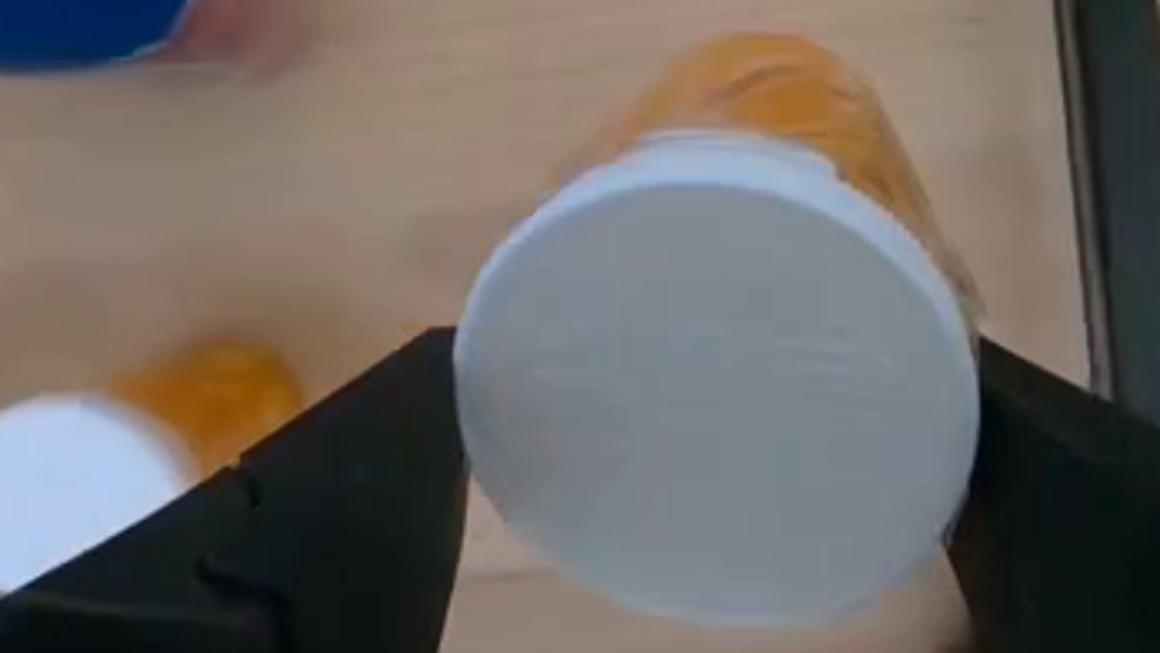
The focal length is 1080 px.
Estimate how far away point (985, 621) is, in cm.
9.1
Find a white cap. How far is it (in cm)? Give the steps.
Position in the image: (721, 358)
Edges: (458, 379), (975, 379)
Size in the image = 975 - 458 = 517 px
True size: about 4.1 cm
Depth = focal length * true size / size in the image = 1080 * 4.1 / 517 = 8.6 cm
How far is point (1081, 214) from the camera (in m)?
0.23
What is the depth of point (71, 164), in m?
0.24
